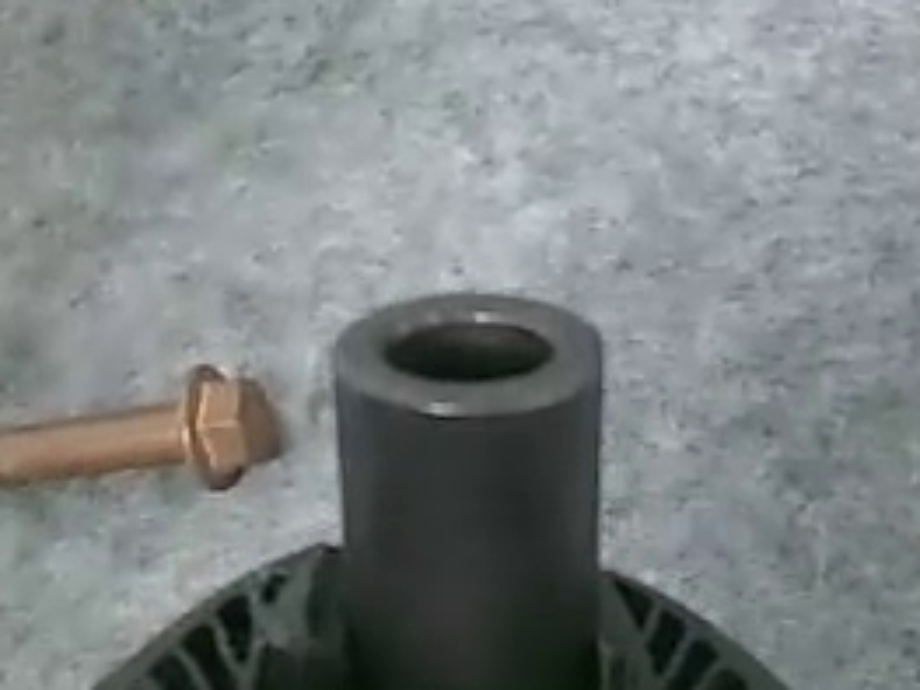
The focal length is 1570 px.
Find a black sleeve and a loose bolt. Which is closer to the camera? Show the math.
Black sleeve: pixel (466, 562), depth ≈ 11.2 cm
Loose bolt: pixel (61, 446), depth ≈ 26.0 cm
Compare the depths: 11.2 < 26.0
Answer: black sleeve
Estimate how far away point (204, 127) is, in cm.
29.6
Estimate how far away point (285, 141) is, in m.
0.29
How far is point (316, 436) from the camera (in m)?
0.26
